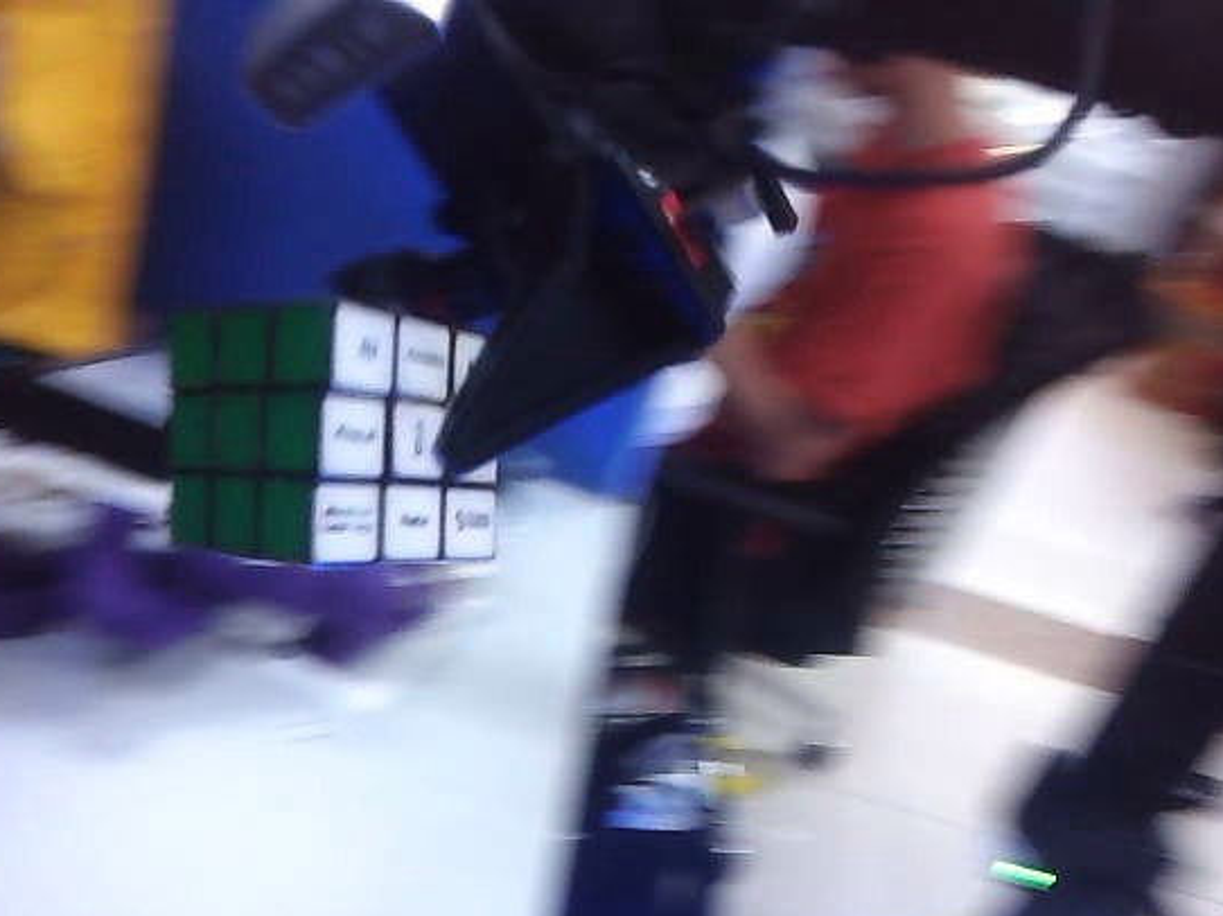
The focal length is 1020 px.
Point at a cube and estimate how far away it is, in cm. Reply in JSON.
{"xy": [414, 506], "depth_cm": 23.2}
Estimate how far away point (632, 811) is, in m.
1.110
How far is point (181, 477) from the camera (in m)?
0.240
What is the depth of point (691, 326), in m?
0.277
